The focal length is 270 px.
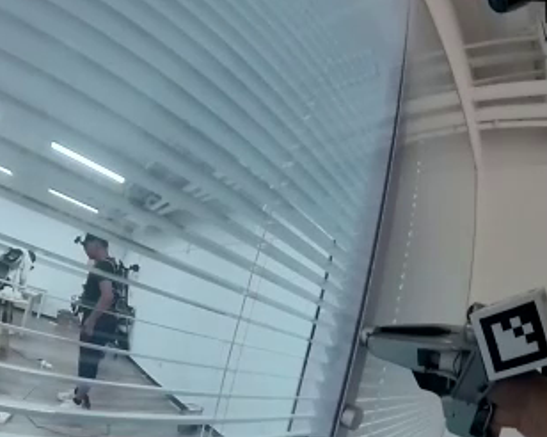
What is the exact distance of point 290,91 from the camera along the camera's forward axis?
11.80 inches

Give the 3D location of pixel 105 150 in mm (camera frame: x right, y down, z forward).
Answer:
(-108, -49, 170)

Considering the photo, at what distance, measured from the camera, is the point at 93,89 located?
0.164 metres

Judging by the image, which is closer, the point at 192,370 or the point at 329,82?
the point at 192,370

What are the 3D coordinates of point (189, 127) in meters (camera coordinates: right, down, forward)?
(-0.065, -0.073, 0.215)

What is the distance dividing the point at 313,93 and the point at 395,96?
0.288 m

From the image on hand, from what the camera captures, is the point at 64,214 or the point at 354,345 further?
the point at 354,345

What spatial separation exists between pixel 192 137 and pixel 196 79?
5.2cm

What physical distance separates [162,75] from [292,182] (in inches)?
6.02

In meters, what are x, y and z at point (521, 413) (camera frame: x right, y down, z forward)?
(0.236, 0.167, 0.143)

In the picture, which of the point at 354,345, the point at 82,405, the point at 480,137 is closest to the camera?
the point at 82,405

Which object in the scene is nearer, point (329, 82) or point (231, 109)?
point (231, 109)

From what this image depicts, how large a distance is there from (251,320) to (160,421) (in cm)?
11.5

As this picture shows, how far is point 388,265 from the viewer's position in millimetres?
407

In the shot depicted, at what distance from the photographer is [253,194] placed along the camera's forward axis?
25.2 centimetres

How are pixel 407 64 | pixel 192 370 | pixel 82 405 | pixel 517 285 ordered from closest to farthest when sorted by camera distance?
pixel 82 405 → pixel 192 370 → pixel 407 64 → pixel 517 285

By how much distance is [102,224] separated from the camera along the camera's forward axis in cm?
16.3

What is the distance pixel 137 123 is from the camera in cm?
18.7

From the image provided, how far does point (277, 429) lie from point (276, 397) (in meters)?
0.041

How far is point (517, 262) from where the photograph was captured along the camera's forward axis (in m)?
1.135

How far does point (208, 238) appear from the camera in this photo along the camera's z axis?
215 mm

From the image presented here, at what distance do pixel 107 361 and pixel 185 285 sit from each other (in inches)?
3.04

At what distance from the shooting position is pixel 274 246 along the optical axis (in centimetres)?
26.2
